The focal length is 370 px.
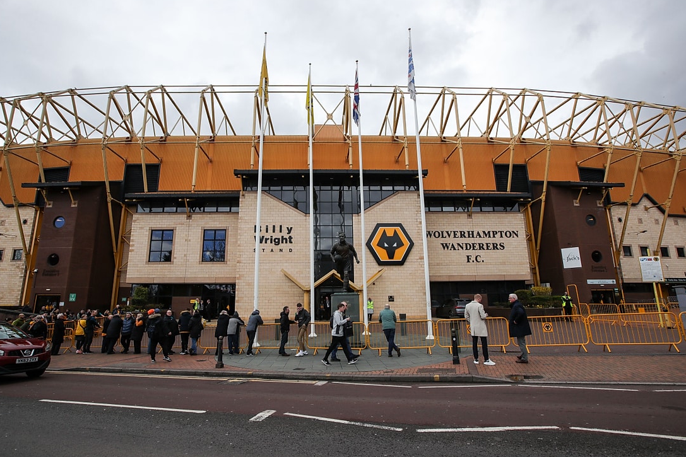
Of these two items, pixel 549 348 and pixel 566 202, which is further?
pixel 566 202

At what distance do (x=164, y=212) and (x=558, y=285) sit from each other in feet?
112

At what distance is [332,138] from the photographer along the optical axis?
38119mm

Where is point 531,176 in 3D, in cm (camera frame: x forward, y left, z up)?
(3653, -1796, 495)

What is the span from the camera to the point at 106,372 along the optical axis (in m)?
11.4

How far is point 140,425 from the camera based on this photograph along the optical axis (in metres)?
5.60

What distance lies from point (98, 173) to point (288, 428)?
3774 centimetres

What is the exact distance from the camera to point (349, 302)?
17.4m

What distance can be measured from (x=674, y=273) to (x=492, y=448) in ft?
145

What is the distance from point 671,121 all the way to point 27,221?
62.0m

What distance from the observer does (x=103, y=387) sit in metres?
8.71

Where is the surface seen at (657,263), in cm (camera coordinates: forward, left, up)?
(2491, -2028, -225)

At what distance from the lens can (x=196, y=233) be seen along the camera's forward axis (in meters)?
30.6

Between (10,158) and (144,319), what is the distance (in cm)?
3461

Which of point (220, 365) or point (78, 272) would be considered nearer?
point (220, 365)

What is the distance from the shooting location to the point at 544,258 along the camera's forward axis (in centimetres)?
3471

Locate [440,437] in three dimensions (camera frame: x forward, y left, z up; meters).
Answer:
(5.06, -1.31, -2.82)

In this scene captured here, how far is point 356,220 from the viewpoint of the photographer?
28.2 m

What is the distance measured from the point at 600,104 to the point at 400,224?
995 inches

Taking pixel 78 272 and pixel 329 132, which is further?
pixel 329 132

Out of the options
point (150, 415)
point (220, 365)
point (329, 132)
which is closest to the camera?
point (150, 415)

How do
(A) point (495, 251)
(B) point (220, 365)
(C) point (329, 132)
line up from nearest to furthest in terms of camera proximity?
(B) point (220, 365)
(A) point (495, 251)
(C) point (329, 132)

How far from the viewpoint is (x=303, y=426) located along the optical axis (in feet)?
18.2
